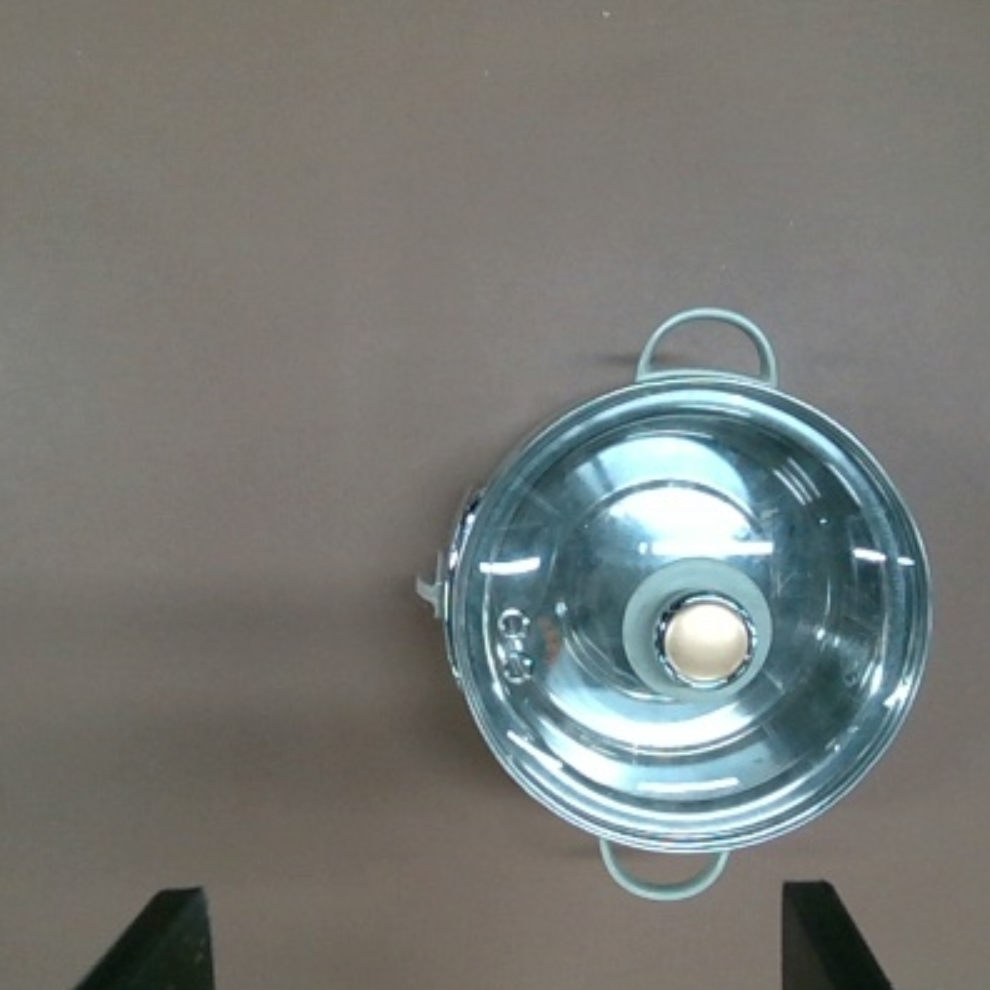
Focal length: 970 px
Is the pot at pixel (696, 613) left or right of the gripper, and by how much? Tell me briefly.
I'd say 3.1 inches to the right.
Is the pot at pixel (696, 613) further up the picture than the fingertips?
Yes.
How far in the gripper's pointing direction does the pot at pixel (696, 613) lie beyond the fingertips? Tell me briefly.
About 12.2 inches along the axis.
